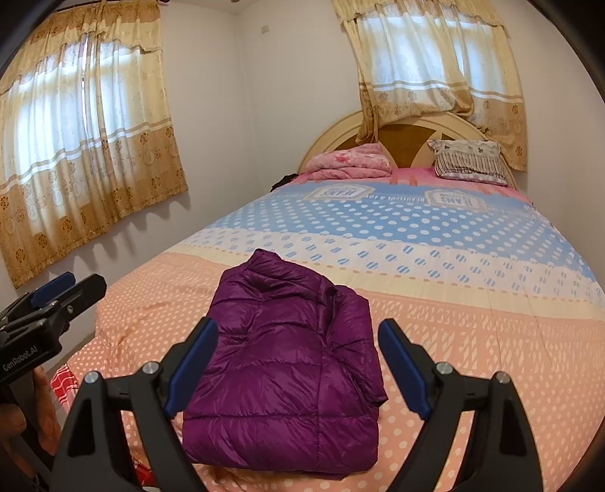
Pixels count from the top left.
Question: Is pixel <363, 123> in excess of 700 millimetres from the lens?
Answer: yes

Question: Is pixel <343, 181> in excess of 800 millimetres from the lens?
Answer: yes

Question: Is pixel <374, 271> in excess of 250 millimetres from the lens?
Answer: yes

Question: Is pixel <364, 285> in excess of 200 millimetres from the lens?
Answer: yes

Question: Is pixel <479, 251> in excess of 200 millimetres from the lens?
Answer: yes

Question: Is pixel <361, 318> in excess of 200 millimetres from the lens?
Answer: yes

